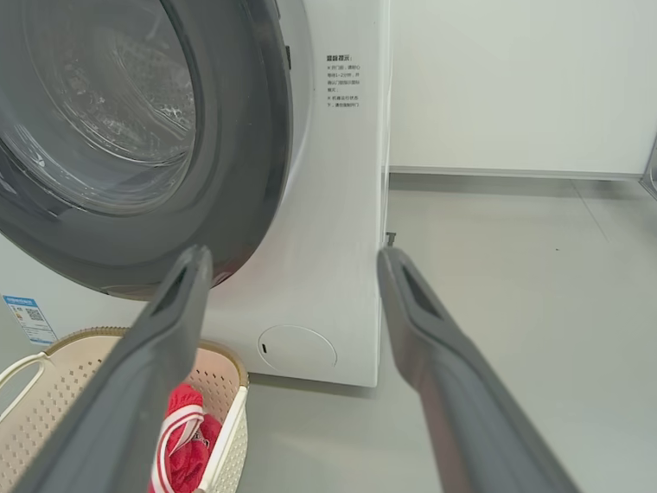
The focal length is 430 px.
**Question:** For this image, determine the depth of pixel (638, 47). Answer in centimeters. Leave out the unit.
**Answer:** 77.1

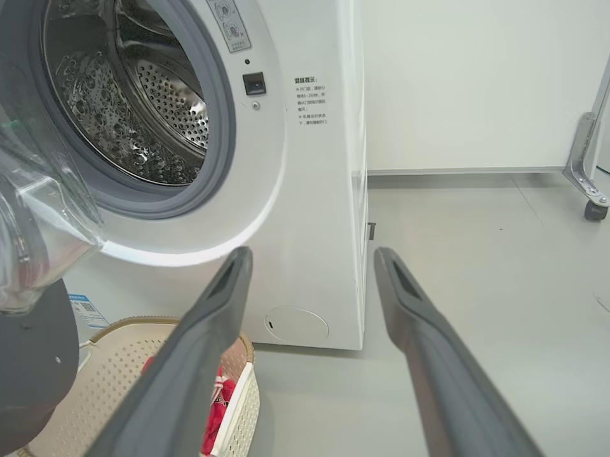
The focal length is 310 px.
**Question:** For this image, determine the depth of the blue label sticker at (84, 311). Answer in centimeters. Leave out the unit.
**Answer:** 56.6

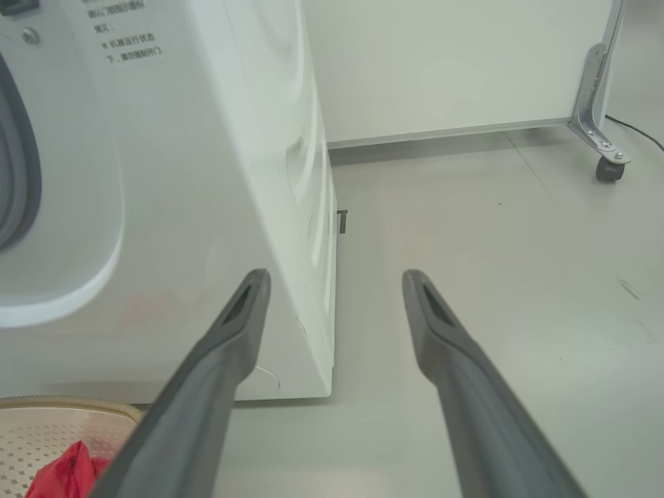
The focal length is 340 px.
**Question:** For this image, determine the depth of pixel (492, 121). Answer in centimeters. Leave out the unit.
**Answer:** 74.4

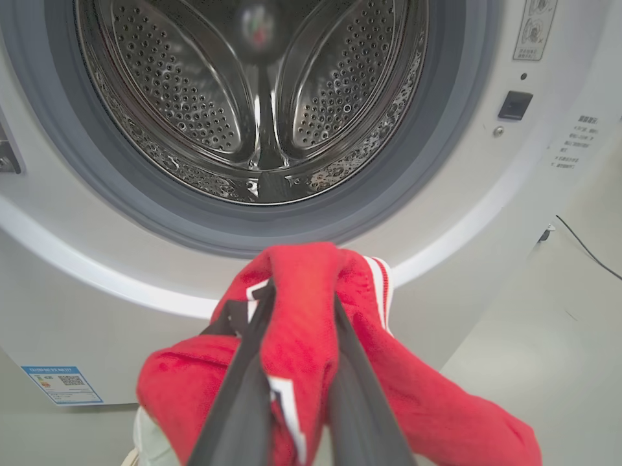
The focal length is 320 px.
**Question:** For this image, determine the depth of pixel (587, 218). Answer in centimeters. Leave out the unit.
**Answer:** 106.1

